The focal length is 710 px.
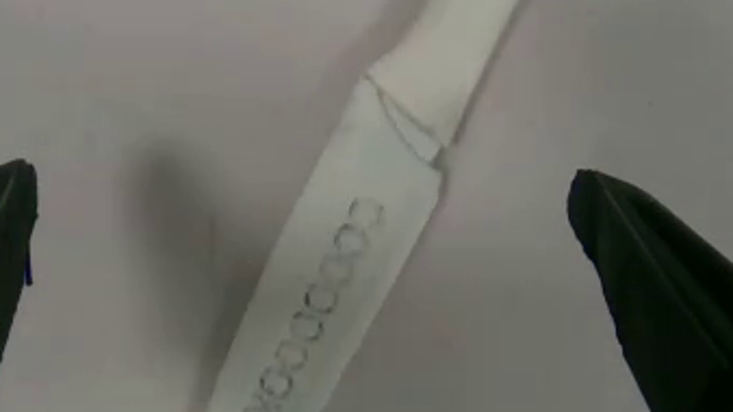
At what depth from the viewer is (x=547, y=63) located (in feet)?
0.531

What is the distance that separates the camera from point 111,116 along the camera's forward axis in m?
0.151

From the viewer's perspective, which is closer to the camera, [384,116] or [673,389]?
[673,389]

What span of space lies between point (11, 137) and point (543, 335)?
12.7 cm

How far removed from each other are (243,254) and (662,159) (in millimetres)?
94

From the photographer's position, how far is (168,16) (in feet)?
0.497

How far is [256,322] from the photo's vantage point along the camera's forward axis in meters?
0.157

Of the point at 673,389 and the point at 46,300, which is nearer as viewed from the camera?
the point at 673,389

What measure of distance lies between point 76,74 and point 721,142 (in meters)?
0.143

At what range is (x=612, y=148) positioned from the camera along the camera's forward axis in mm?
165

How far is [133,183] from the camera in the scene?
0.153 meters

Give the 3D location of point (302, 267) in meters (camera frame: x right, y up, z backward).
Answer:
(-0.015, -0.014, -0.156)

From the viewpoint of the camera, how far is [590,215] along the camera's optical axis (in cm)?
12.6

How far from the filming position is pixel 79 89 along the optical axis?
15.0 cm

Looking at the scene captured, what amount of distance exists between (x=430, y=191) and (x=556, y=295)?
0.038 meters

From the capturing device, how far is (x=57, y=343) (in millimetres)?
153

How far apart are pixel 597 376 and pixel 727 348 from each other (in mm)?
81

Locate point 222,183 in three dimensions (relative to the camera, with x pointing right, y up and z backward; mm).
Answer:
(-32, 5, -155)

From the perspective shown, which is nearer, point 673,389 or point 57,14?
point 673,389

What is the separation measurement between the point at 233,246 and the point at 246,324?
0.70 inches

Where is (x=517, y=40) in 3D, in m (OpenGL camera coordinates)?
(0.032, 0.036, -0.161)
